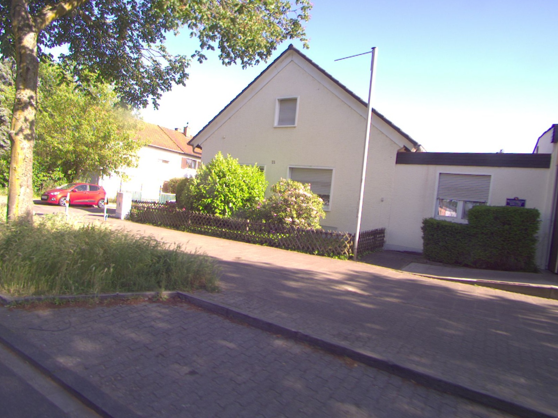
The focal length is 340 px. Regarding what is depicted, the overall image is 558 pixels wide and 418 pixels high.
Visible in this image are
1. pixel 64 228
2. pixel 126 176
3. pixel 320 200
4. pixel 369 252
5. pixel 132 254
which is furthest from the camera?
pixel 126 176

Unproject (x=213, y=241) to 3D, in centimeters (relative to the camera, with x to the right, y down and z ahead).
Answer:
(-193, 94, 1016)

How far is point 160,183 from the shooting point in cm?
3624

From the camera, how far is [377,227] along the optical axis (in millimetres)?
11368

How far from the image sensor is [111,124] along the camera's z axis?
2451cm

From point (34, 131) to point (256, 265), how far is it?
5.05 m

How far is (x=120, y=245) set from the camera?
5.42 m

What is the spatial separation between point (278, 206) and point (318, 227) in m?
1.43

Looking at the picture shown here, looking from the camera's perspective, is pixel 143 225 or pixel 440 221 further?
pixel 143 225

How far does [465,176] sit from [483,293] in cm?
472

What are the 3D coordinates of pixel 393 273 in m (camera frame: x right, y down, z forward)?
(2.57, 1.41, 7.72)

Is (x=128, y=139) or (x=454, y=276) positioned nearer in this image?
(x=454, y=276)

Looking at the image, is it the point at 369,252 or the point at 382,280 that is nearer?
the point at 382,280

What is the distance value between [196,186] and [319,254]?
5.20m

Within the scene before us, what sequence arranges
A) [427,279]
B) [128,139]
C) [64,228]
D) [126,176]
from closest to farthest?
[64,228] < [427,279] < [128,139] < [126,176]

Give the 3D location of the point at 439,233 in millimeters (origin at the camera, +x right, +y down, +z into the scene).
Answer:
(4165, 613, 8946)

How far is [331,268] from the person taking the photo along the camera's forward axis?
7655 mm

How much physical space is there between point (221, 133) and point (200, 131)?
1.06 metres

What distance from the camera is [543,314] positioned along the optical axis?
17.9ft

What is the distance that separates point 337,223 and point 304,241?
254 cm

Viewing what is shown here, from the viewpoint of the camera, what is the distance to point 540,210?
913 centimetres

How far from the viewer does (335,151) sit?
40.2 ft

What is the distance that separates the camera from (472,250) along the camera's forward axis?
8583mm
